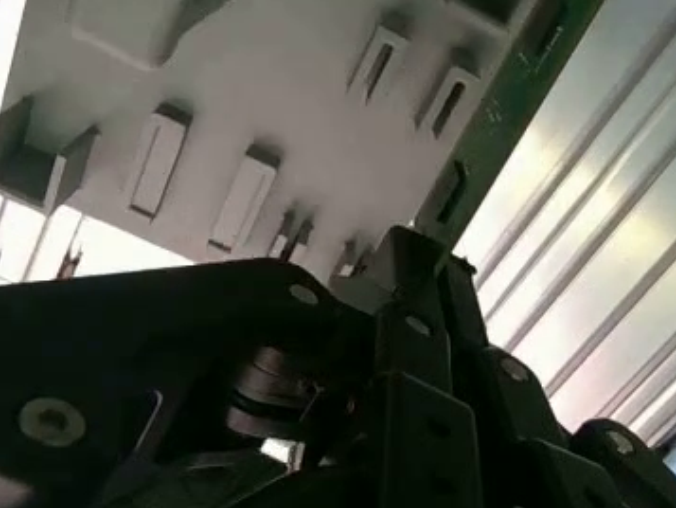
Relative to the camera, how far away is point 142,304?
0.098 meters

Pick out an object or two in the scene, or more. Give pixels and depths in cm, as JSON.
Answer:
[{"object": "plate", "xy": [243, 42], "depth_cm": 35.6}]

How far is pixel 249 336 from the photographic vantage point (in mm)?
106

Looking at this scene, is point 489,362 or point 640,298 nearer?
point 489,362

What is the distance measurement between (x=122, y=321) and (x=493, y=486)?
57 mm

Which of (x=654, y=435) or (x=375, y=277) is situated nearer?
(x=375, y=277)

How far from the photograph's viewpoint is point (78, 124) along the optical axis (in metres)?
0.382

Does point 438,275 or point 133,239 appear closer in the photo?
point 438,275

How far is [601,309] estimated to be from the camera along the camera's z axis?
41.3cm

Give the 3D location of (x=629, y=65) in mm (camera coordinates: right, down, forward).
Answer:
(137, -88, 354)

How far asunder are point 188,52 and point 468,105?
5.19 inches

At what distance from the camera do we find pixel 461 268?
160mm

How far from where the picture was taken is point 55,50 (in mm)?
366

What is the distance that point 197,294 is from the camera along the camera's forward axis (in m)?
0.104

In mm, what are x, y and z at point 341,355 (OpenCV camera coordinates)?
(1, 16, 116)

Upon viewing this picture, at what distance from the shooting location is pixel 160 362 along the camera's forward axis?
95mm

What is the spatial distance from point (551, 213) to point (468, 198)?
9.52 inches

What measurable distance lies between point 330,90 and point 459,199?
0.212 meters
